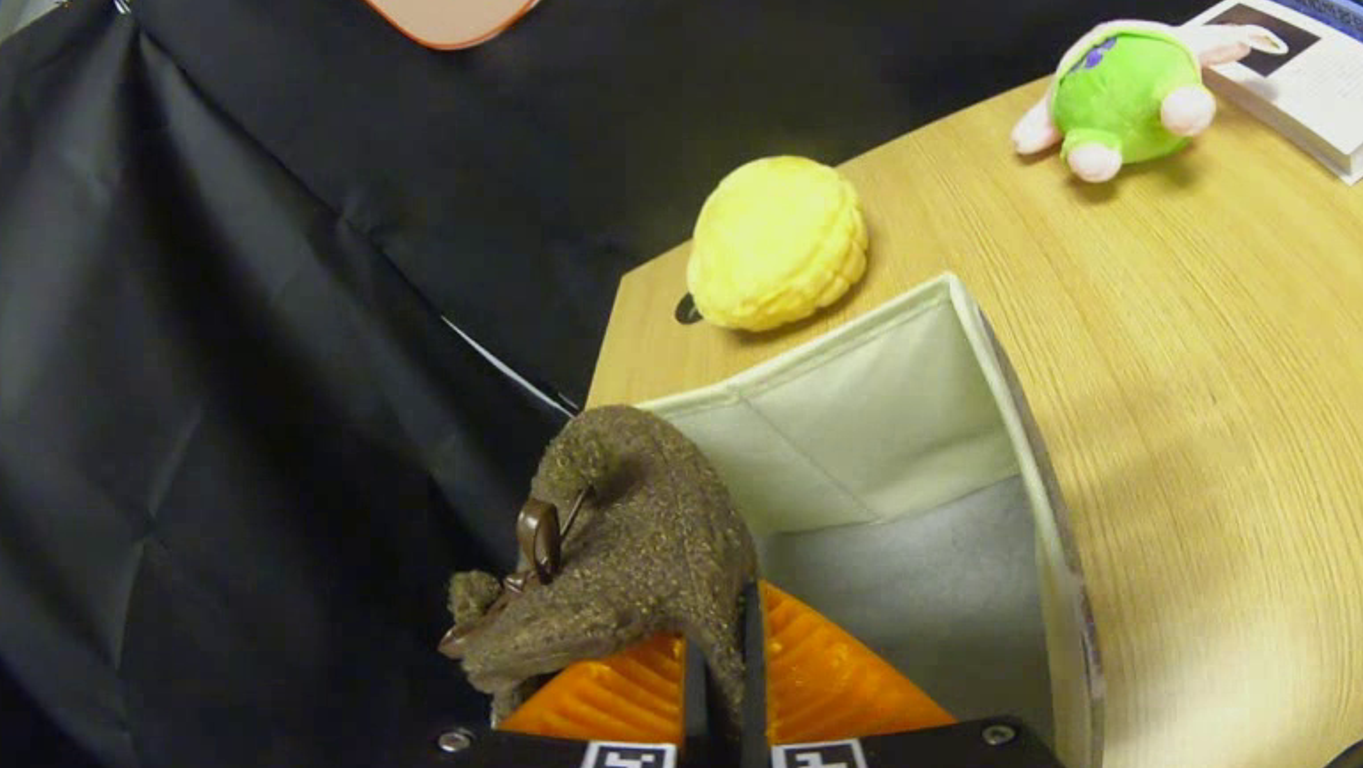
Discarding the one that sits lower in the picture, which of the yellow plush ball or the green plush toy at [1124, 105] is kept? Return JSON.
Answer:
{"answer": "the green plush toy"}
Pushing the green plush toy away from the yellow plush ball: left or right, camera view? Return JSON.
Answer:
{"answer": "right"}
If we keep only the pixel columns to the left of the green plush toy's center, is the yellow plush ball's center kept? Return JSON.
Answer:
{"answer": "yes"}
